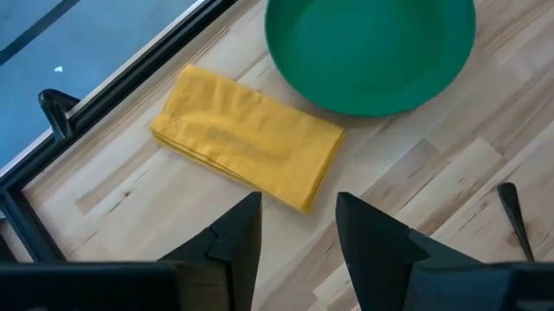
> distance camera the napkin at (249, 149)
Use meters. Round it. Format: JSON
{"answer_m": 0.35}
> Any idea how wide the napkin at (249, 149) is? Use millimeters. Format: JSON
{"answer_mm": 112}
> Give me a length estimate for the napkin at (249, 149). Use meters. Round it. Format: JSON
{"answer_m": 0.22}
